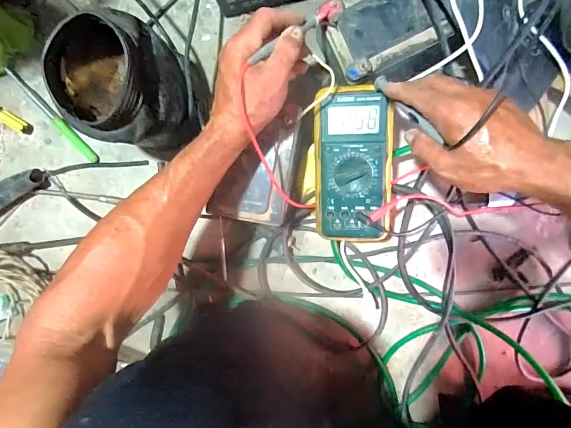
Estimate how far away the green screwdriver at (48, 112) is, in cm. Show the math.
Opposite edges: (6, 68), (97, 162)
True size across the view ~ 20.2 cm
Size in pixels = sqrt((97 - 6)**2 + (162 - 68)**2) = 131 px
Focal length ~ 360 px
Depth = focal length * true size / size in pixels = 360 * 20.2 / 131 = 55.5 cm
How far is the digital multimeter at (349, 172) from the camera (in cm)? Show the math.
Opposite edges: (353, 85), (353, 241)
True size across the view ~ 19.2 cm
Size in pixels = 241 - 85 = 156 px
Depth = focal length * true size / size in pixels = 360 * 19.2 / 156 = 44.3 cm
